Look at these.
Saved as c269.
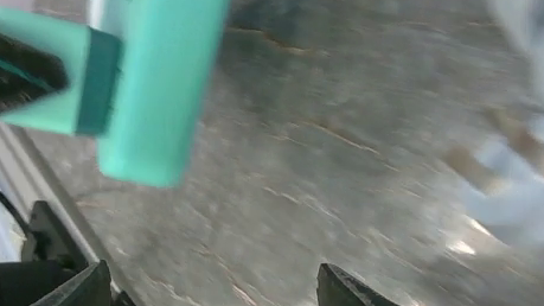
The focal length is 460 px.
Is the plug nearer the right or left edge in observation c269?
right
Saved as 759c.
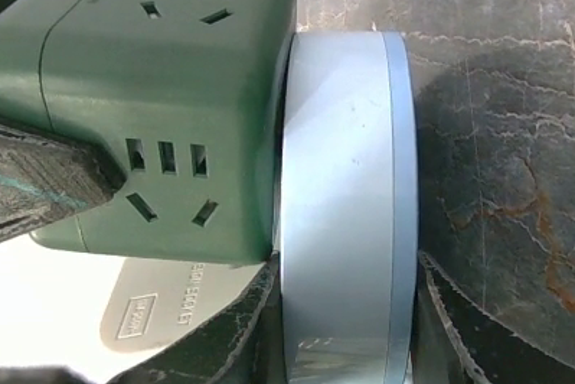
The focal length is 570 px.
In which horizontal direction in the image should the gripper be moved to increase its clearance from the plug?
right
